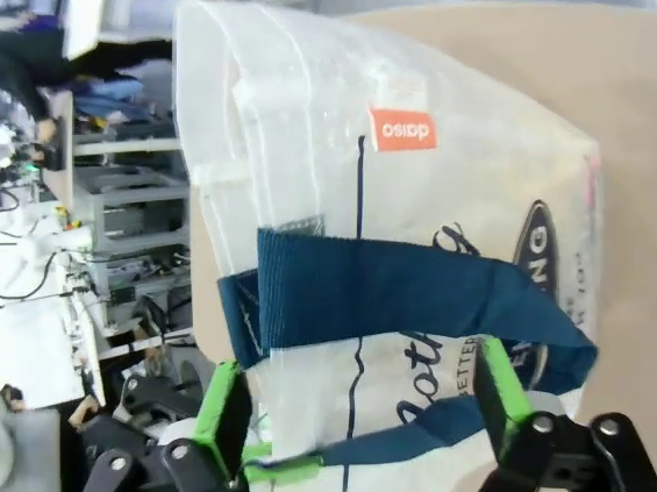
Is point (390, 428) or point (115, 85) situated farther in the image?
point (115, 85)

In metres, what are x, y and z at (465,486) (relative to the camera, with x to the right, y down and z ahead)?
(0.158, 0.272, 0.409)

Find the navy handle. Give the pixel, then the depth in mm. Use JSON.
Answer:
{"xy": [407, 299], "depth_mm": 162}

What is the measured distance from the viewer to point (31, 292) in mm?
2313

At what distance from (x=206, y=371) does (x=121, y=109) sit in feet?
6.885

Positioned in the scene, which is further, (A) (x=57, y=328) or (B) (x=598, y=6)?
(A) (x=57, y=328)

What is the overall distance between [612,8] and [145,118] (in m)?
3.302

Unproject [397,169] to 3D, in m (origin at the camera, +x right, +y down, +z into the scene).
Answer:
(0.025, -0.028, 0.151)

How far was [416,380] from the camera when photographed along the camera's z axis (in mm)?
196

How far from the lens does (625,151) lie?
271mm

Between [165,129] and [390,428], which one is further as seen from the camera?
[165,129]

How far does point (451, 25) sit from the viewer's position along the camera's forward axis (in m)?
0.361

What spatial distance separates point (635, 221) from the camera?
0.897ft

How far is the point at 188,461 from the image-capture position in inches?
3.60

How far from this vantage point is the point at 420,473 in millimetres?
236

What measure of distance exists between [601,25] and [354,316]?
12.62 inches

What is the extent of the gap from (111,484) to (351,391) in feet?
0.387

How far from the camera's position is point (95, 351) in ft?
7.714
